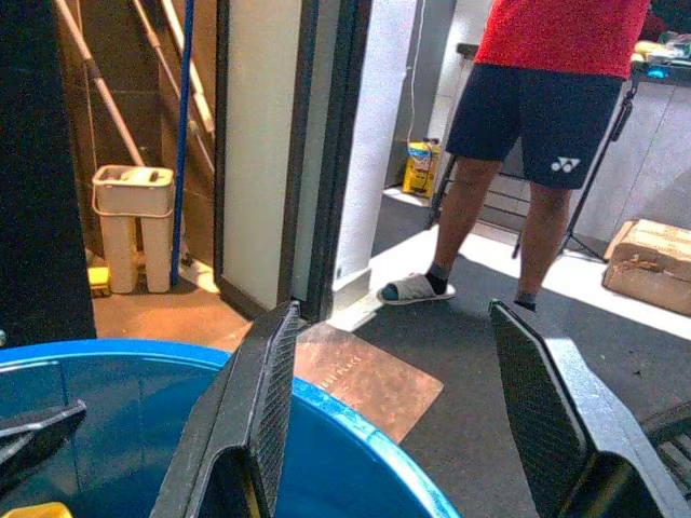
Is the mop bucket @ (132, 220) out past 20 inches from the camera? -> Yes
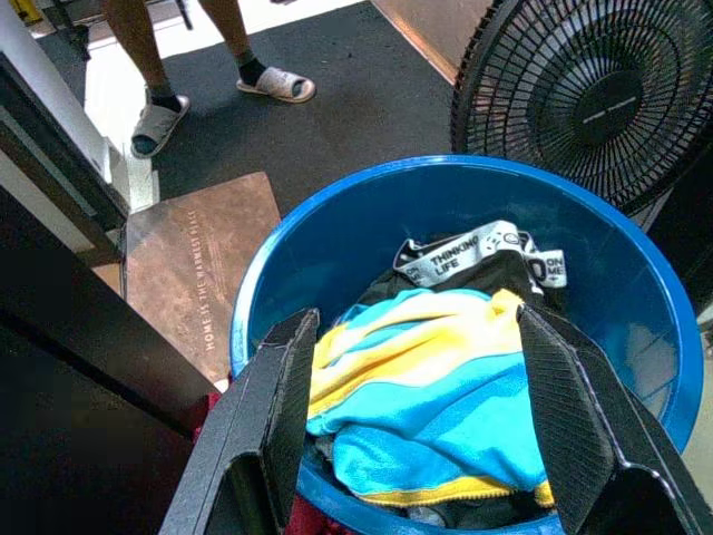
Is the white printed waistband @ (468, 254) out past 8 inches from the camera? -> Yes
